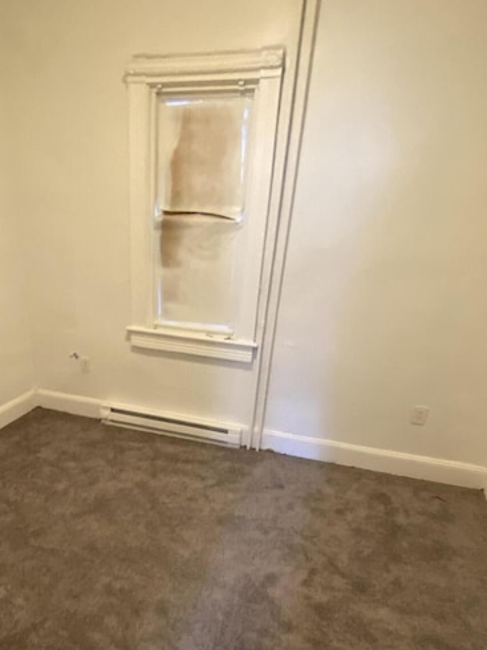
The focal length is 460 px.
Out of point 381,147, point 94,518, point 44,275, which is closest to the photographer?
point 94,518

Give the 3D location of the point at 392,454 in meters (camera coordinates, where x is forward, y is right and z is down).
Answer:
(2.59, 0.81, 0.75)

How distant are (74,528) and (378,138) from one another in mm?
2222

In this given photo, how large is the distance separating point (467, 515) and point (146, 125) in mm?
2532

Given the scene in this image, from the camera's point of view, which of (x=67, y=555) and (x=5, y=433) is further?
(x=5, y=433)

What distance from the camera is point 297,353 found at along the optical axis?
2608 mm

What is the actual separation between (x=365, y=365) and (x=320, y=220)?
777mm

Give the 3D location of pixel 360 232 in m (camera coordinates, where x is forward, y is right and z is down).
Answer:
(2.43, 0.54, -0.40)

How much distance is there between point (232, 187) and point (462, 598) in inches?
84.6

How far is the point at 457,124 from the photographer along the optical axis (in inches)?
90.3

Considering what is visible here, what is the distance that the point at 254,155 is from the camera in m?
2.45

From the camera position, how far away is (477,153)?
2.31 metres

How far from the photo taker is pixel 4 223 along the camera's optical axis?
267 centimetres

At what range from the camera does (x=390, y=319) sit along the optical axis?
8.17ft

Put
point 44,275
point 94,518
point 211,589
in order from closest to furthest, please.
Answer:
point 211,589, point 94,518, point 44,275

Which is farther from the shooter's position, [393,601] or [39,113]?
[39,113]

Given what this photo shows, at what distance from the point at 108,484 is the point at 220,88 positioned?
6.68 feet

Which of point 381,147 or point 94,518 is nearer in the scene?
point 94,518

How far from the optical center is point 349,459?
8.63 feet

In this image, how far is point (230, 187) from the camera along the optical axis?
8.45 ft

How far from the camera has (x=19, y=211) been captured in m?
2.77

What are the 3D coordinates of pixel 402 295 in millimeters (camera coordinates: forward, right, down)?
(2461, 762, -109)

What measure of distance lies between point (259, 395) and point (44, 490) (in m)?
1.29
